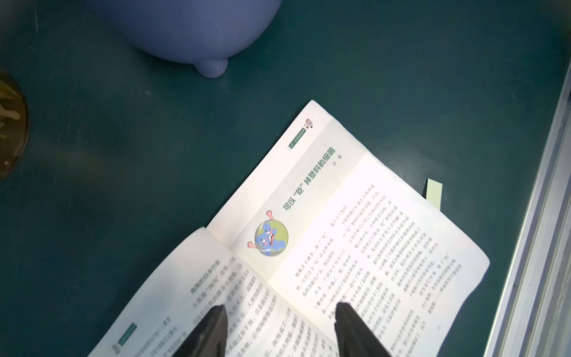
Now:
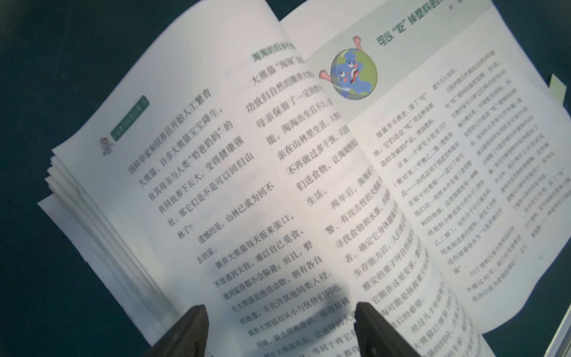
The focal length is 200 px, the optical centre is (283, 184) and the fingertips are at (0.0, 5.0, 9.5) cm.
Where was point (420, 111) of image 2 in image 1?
[324, 247]
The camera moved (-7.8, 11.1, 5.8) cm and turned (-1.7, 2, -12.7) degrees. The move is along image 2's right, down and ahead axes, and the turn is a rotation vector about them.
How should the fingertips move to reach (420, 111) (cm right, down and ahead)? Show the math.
In image 1: (324, 247)
Lens distortion: small
With the camera's turn undone = (324, 247) rotated by (1.7, -2, 12.7) degrees = (303, 247)
Parallax in y = 247 - 111 = 136 px
Pixels from centre = 247 - 184 = 63 px
Depth = (focal length × move down - pixels from centre × move ahead) / parallax = (200 × 11.1 - 63 × 5.8) / 136 = (2220 - 365.4) / 136 = 1854.6 / 136 = 13.6 cm
Right of the camera ≈ 9.4 cm
Down from the camera ≈ -4.7 cm
From the fingertips = (right, down, depth) - fingertips = (9.4, -4.7, 13.6) - (0.0, 5.0, 9.5) = (9.4, -9.7, 4.1) cm
Between the fingers? no
